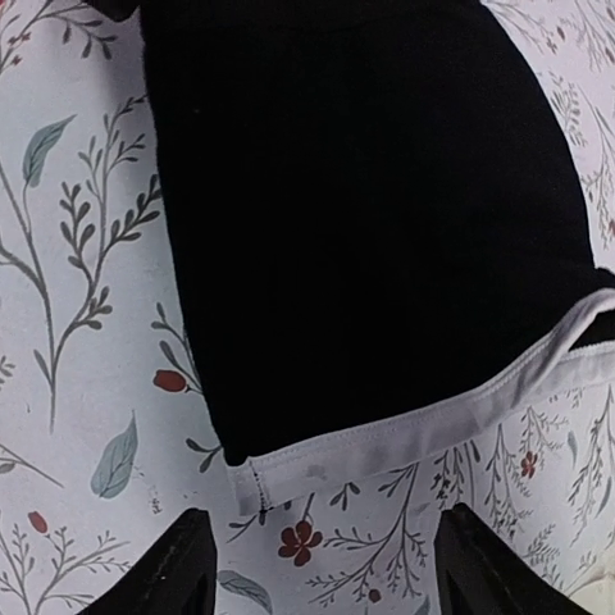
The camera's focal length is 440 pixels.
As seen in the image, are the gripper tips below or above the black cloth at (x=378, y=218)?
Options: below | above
below

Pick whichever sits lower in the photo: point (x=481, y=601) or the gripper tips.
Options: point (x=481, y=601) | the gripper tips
point (x=481, y=601)

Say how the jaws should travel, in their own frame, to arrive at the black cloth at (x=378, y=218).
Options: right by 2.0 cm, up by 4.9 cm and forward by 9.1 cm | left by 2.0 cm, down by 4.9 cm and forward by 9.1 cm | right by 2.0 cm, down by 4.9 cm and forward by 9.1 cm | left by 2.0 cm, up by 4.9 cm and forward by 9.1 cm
right by 2.0 cm, up by 4.9 cm and forward by 9.1 cm

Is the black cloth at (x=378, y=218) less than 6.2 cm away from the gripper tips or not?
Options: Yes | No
No

